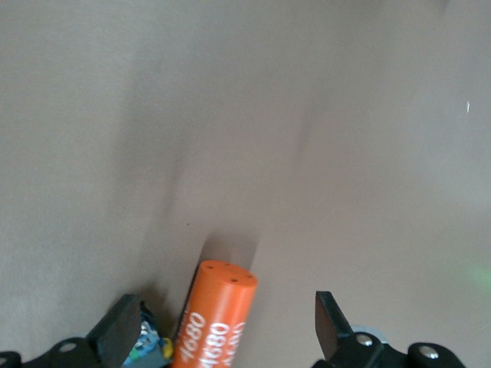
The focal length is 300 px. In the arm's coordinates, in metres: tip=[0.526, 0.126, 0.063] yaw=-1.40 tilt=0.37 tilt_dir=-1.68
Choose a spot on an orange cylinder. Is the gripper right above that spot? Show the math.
Orange cylinder: at (224, 287)
Where the gripper would land: (200, 250)
Gap right in the picture ≈ 0.008 m
Gap up in the picture ≈ -0.014 m
Picture right, in the arm's axes = (cos(yaw), sin(yaw)) = (cos(-1.40), sin(-1.40)) = (0.170, -0.985)
Picture up, in the arm's axes = (-sin(yaw), cos(yaw)) = (0.985, 0.170)
Move = gap right × picture right + gap up × picture up = 0.008 × (0.170, -0.985) + (-0.014) × (0.985, 0.170) = (-0.012, -0.010) m
New position = tip + move = (0.526, 0.126) + (-0.012, -0.010) = (0.514, 0.116) m
Distance to move = √((-0.012)² + (-0.010)²) = 0.016 m
Lined up (within 0.02 m)? 0.016 < 0.02, so yes
